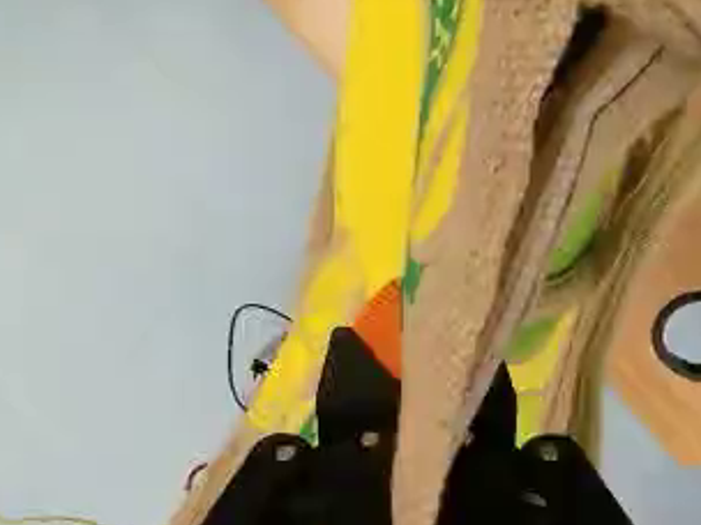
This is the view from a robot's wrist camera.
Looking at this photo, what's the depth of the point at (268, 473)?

0.13 m

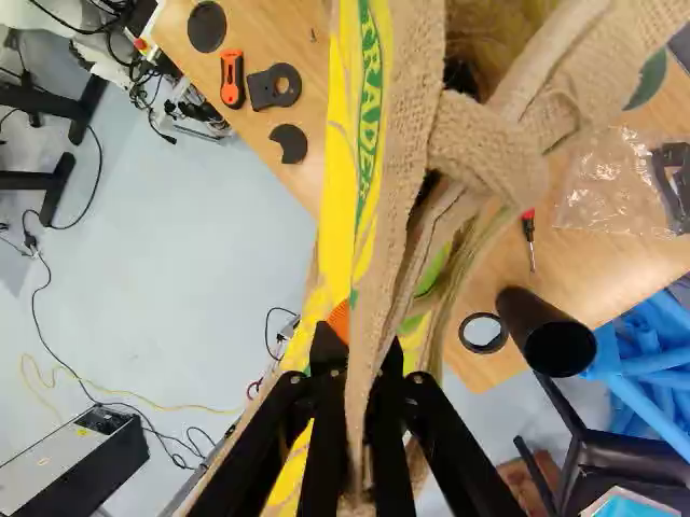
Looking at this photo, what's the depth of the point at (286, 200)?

1.30 m

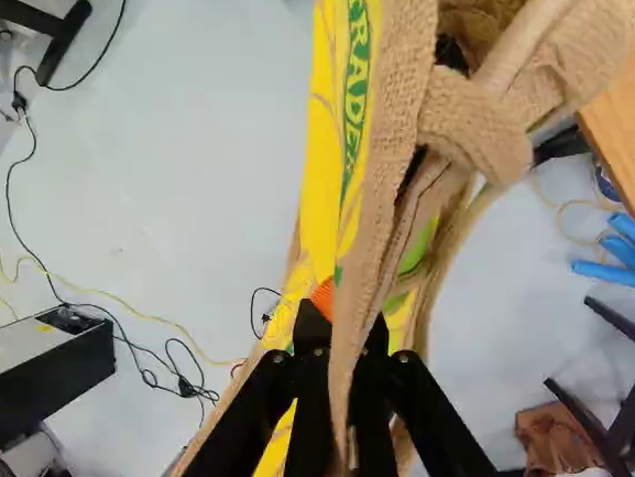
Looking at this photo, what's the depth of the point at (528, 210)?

1.06 m

